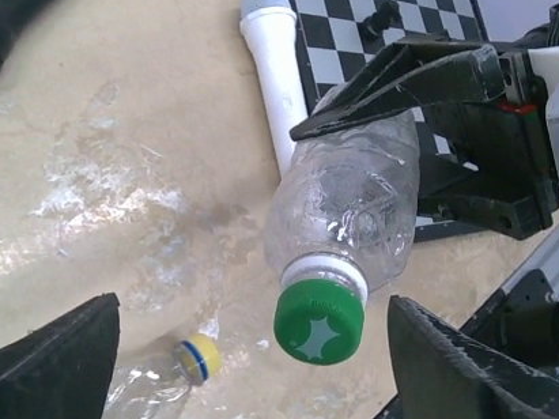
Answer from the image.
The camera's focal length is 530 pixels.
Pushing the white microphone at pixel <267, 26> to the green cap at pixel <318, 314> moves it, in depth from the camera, closer
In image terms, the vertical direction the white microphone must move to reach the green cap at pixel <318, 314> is down.
